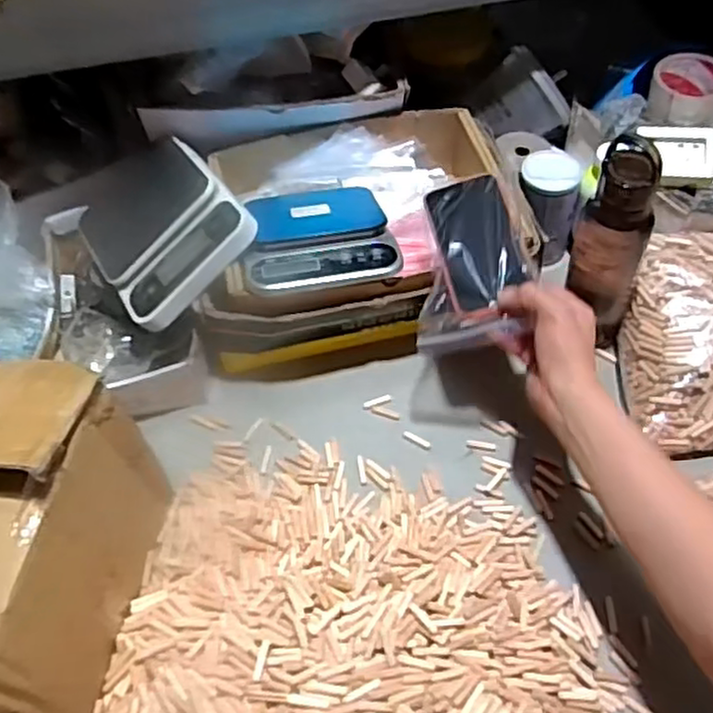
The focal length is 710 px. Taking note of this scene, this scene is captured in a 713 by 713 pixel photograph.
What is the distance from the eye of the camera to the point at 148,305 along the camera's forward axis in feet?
2.264

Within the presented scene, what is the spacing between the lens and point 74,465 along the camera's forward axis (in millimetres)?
518

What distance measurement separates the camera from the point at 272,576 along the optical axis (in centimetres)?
62.5

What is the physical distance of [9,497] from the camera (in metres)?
0.491

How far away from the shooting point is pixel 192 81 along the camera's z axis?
0.723 metres

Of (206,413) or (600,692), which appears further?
(206,413)

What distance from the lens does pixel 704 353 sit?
65.5 centimetres

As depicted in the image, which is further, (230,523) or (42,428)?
(230,523)

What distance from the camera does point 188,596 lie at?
2.002 ft

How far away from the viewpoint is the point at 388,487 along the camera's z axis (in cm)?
67.9

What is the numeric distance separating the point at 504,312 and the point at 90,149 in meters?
0.576

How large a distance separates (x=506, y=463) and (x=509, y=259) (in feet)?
0.655

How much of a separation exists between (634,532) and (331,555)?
0.271 meters

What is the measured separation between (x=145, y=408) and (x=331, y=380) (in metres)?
0.184

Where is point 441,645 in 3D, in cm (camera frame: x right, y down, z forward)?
(7.0, 22.6, 57.2)

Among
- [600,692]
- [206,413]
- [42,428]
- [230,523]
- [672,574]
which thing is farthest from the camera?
[206,413]

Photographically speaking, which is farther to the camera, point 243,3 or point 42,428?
point 243,3

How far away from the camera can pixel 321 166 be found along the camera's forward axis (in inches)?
32.96

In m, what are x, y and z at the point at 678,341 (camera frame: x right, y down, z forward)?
(0.317, -0.015, 0.666)

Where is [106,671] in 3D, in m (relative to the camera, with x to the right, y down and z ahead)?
(-0.187, 0.239, 0.589)

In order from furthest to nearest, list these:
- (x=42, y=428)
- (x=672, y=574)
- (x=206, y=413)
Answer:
1. (x=206, y=413)
2. (x=42, y=428)
3. (x=672, y=574)

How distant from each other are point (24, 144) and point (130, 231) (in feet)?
0.641

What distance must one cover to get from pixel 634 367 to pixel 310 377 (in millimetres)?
337
